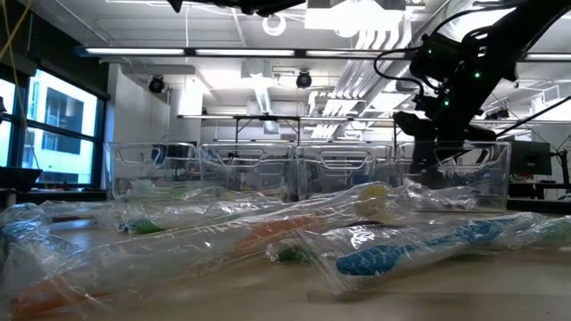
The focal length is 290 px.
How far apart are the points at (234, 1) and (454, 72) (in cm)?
37.2
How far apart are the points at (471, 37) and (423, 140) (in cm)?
17.2
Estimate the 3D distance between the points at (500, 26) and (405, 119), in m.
0.181
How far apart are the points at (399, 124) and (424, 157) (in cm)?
9.1
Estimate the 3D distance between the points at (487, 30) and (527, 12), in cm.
5.7
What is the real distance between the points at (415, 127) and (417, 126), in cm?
0.6
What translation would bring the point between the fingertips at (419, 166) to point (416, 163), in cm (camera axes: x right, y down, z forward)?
-1.4, -0.5, -1.6
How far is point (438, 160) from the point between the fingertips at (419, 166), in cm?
3.6
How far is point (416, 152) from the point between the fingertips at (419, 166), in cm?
3.7
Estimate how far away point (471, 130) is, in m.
0.535
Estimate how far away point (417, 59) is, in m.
0.499
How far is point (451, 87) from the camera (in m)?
0.486
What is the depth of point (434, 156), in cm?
56.1
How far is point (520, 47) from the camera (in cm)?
42.4
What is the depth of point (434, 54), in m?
0.481
